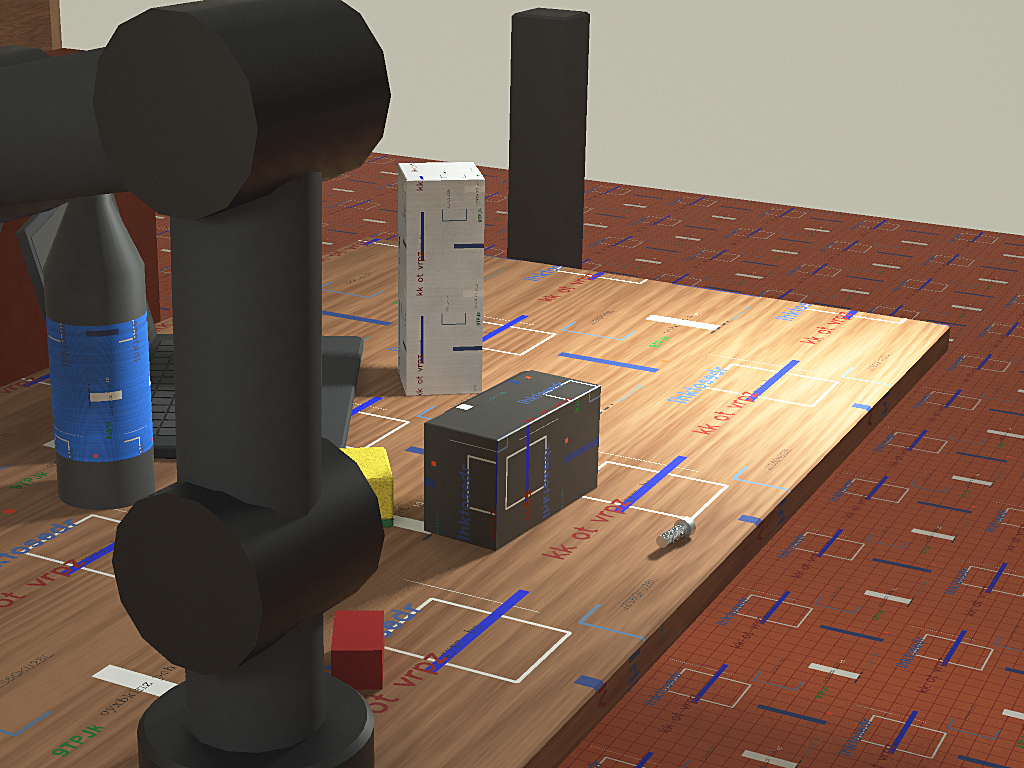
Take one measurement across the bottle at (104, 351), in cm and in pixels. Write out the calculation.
Real size ≈ 7.4 cm
Edge pixels: (49, 354), (148, 349)
Size in pixels = √((148 - 49)² + (354 - 349)²) = 99 px
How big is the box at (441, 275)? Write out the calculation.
Real size ≈ 21.3 cm
Edge pixels: (441, 163), (441, 394)
Size in pixels = 394 - 163 = 231 px
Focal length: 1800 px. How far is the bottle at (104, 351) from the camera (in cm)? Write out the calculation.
Distance = focal length × real size / size in pixels = 1800 × 7.4 / 99 = 134.5 cm
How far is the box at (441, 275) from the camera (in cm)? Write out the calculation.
Distance = focal length × real size / size in pixels = 1800 × 21.3 / 231 = 166.0 cm
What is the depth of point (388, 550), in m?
1.343
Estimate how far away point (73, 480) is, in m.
1.401
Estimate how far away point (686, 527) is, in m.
1.368
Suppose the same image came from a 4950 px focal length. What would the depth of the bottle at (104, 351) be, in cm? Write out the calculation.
Distance = focal length × real size / size in pixels = 4950 × 7.4 / 99 = 370.0 cm
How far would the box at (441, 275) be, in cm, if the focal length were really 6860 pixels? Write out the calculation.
Distance = focal length × real size / size in pixels = 6860 × 21.3 / 231 = 632.5 cm
